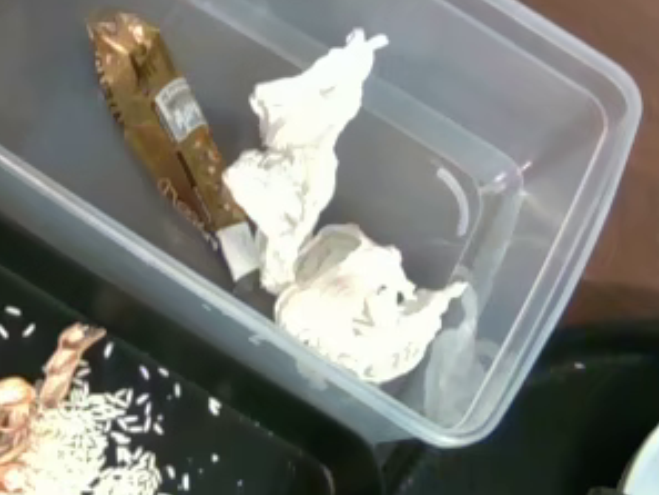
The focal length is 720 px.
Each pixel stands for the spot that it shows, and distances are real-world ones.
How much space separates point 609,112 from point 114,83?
230 mm

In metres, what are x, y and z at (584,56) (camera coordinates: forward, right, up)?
(0.327, 0.107, 0.081)

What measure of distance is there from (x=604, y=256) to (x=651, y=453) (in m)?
0.113

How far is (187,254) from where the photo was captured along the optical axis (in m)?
0.345

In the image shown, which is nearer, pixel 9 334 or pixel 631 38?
pixel 9 334

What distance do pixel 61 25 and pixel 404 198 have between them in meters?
0.208

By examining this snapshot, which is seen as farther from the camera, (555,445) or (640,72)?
(640,72)

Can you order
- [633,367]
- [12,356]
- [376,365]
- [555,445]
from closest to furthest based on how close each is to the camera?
[12,356], [376,365], [555,445], [633,367]

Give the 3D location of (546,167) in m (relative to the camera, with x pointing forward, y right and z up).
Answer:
(0.376, 0.106, 0.039)

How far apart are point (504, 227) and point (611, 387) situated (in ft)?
0.317

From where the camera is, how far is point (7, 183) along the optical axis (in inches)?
10.19

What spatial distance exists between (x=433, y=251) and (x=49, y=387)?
0.203 meters

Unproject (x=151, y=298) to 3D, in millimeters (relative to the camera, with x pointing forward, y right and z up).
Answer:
(289, -73, -21)

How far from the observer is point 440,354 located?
0.349 meters

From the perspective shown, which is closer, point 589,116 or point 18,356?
point 18,356

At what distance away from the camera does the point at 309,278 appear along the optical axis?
0.334 meters

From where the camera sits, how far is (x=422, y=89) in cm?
39.8

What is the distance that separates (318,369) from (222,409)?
0.307 ft

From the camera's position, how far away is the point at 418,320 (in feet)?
1.139

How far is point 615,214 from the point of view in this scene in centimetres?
43.4

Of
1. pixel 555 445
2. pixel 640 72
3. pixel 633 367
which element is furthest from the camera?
pixel 640 72

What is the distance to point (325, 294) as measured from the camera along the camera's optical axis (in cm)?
33.2

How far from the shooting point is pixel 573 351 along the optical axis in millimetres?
378
